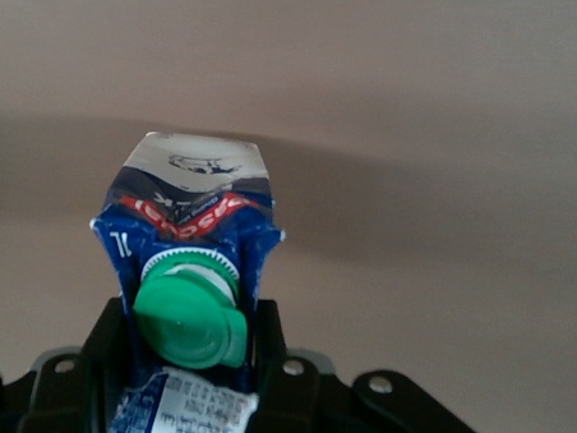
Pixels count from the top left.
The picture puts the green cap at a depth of 5.5 inches.
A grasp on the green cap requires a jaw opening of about 1.2 inches.
